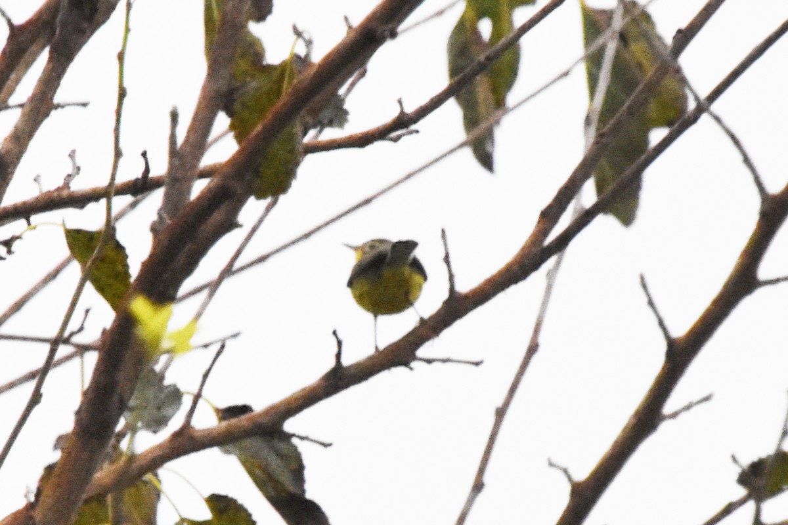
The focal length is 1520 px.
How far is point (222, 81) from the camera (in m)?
1.042
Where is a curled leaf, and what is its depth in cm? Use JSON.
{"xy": [153, 402], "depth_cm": 98.3}
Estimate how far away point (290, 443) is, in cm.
112.3
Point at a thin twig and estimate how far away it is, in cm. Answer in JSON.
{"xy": [706, 109], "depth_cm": 101.0}
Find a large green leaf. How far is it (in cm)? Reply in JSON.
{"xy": [255, 113], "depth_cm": 107.0}
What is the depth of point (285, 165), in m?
1.014
